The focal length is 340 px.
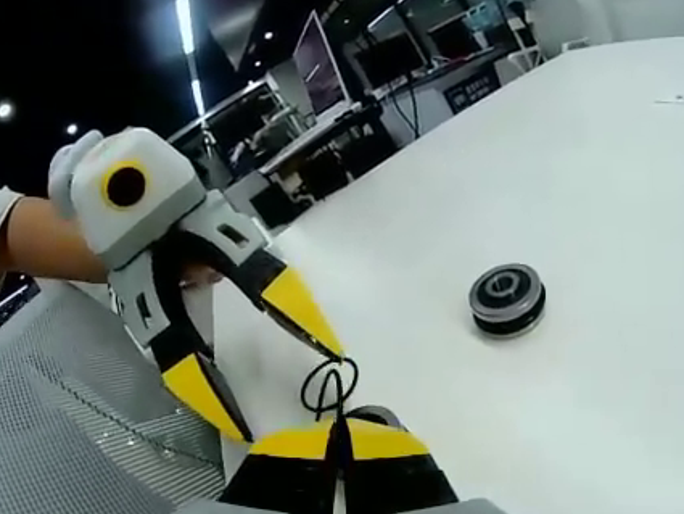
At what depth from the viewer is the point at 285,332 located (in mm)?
294

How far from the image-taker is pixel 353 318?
0.259 meters

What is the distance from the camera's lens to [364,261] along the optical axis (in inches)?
12.92

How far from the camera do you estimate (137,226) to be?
0.167 m

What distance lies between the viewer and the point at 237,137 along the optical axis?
3673mm

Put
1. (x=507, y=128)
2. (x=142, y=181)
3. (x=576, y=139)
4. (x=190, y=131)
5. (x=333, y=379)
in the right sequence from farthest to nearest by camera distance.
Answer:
(x=190, y=131)
(x=507, y=128)
(x=576, y=139)
(x=333, y=379)
(x=142, y=181)

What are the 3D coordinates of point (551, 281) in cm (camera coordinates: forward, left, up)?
(17.4, -12.3, -1.4)

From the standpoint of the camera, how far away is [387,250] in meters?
0.324

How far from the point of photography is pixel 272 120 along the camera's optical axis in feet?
11.930

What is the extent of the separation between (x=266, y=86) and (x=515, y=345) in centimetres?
522.8

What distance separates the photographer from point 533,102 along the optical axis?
474 mm

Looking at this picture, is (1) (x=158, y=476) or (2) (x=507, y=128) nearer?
(1) (x=158, y=476)

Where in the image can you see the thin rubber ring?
(327,382)

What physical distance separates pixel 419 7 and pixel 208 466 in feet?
13.550

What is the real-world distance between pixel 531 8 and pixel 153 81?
3.949 meters

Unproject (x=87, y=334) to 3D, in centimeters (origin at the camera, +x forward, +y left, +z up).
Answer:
(22.9, 21.8, -6.7)

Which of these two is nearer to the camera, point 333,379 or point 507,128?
point 333,379

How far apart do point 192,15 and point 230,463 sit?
3.234m
